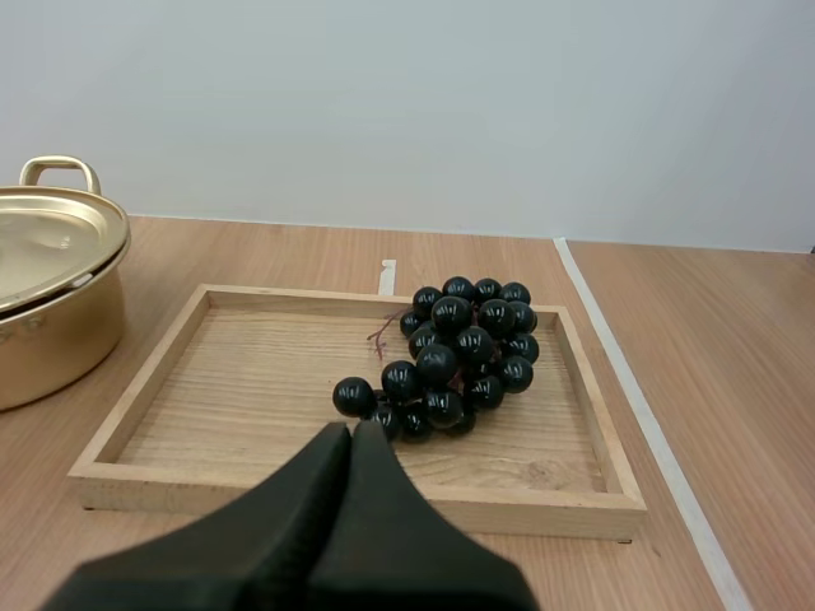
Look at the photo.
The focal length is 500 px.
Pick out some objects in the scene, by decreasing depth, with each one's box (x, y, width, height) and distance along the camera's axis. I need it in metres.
wooden tray: [69, 285, 577, 255], 0.296 m
gold pot: [0, 157, 130, 253], 0.286 m
black grape bunch: [332, 276, 207, 167], 0.254 m

